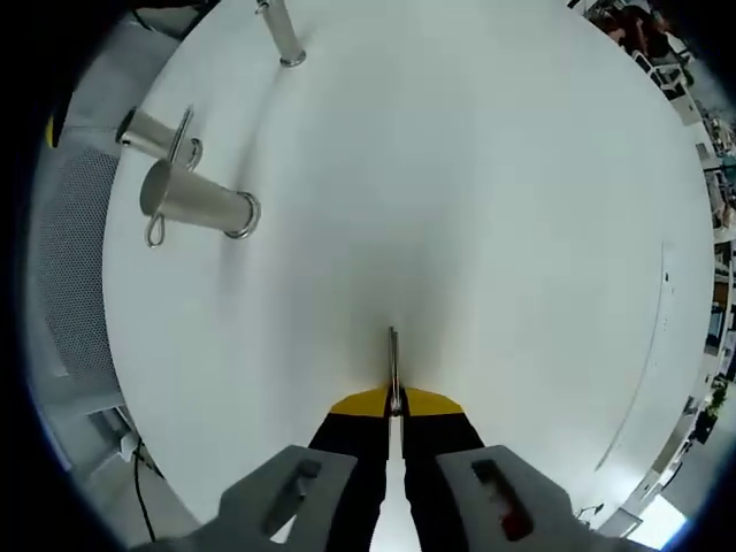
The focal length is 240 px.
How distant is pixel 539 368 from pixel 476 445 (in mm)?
87

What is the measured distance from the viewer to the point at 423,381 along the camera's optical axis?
0.116 metres

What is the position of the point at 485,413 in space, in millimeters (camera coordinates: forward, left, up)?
(119, -61, -78)

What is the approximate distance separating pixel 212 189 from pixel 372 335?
9.9 centimetres

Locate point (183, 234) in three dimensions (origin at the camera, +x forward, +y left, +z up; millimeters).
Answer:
(107, 119, 28)

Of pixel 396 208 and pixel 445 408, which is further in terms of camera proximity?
pixel 396 208

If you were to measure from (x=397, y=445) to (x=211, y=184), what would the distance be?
0.163 metres

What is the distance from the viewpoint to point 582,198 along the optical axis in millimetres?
112

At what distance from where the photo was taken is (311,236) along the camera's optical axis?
110 millimetres

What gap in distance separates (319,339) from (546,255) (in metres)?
0.130

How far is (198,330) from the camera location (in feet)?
0.366

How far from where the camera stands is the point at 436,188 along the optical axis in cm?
11.0

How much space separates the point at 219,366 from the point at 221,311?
3.5cm

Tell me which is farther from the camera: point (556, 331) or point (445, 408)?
point (556, 331)

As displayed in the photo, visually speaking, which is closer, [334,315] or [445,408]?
[445,408]

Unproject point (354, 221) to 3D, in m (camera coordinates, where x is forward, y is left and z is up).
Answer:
(0.110, 0.013, 0.028)

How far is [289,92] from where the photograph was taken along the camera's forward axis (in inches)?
4.07

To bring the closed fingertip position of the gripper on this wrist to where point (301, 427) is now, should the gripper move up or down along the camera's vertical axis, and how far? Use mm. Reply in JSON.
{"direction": "down", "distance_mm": 23}

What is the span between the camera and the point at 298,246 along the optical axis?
0.110 m

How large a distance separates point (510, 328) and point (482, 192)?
0.072 m

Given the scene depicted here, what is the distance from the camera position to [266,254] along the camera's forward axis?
11.0 cm

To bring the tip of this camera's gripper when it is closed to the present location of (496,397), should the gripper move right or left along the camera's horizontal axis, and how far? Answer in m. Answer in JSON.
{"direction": "right", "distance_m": 0.062}

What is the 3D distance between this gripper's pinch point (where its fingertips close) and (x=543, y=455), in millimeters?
149

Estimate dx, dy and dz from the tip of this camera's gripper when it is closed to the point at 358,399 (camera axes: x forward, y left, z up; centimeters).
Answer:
(-3.0, 1.4, 1.1)

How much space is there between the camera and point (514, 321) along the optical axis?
0.116 m
